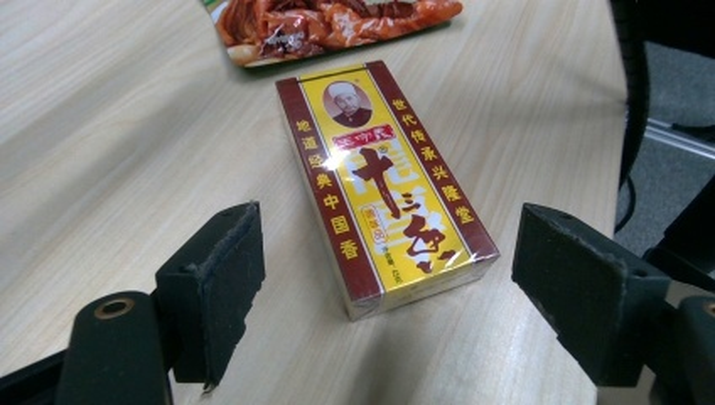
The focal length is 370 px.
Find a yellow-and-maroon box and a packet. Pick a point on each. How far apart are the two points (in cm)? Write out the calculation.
Yellow-and-maroon box: at (413, 248), depth ~ 13.5 cm
Packet: at (274, 31), depth ~ 22.9 cm
Difference across the image ~ 14.5 cm
Depth difference = 22.9 - 13.5 = 9.4 cm
Distance = sqrt(difference across the image**2 + depth difference**2) = sqrt(14.5**2 + 9.4**2) = 17.3 cm
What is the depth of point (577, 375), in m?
0.137
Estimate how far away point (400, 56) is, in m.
0.236
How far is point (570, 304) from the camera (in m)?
0.079
